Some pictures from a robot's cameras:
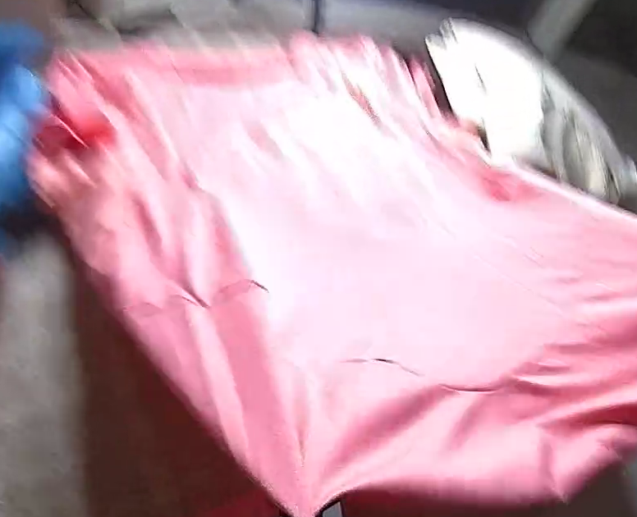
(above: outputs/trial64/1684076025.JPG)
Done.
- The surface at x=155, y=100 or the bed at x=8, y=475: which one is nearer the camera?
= bed at x=8, y=475
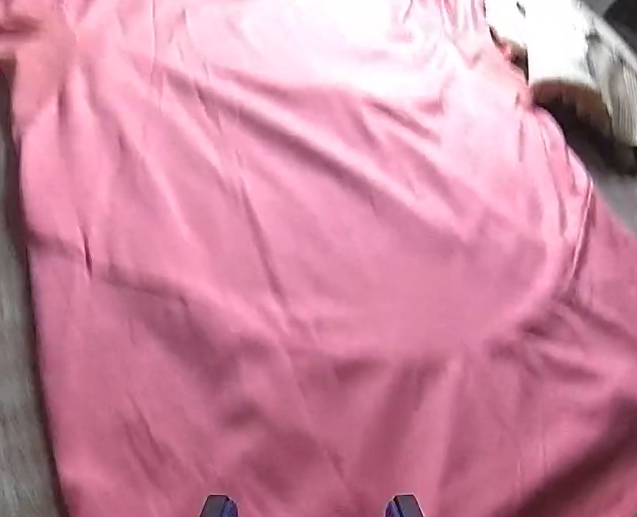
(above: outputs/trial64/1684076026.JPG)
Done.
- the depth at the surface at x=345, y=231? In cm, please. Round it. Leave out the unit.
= 26
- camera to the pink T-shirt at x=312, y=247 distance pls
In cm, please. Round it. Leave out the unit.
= 25
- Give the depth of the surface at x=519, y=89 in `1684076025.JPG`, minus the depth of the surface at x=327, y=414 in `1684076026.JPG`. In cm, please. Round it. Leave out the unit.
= 39
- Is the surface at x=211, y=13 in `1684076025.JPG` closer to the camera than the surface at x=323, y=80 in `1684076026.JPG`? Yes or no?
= no
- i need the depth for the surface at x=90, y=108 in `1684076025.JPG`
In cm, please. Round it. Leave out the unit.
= 42
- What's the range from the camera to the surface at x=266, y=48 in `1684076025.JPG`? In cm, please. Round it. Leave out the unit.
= 61
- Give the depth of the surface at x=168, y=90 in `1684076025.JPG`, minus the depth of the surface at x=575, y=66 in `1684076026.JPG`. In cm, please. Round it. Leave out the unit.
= 8
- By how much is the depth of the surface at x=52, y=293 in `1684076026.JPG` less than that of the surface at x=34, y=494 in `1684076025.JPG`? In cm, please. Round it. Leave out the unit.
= 4
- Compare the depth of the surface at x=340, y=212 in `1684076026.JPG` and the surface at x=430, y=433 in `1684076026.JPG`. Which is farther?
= surface at x=340, y=212 in `1684076026.JPG`
